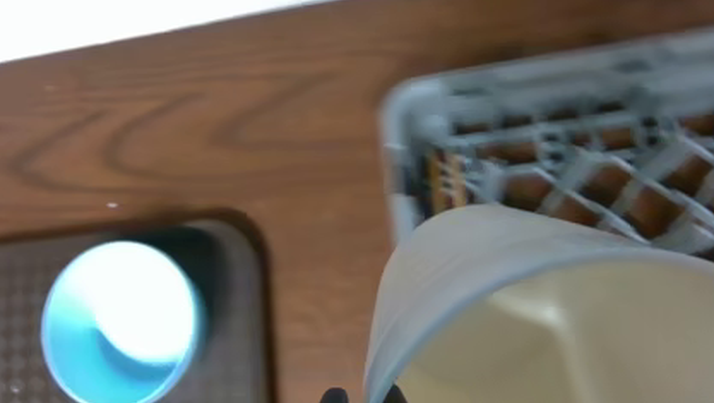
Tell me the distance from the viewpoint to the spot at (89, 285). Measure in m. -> About 0.420 meters
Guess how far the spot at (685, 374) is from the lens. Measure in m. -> About 0.121 meters
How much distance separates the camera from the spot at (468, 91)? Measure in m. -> About 0.350 meters
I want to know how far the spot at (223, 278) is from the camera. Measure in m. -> About 0.434 meters
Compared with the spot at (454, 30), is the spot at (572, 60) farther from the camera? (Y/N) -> N
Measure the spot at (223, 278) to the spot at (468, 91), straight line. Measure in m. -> About 0.232 meters
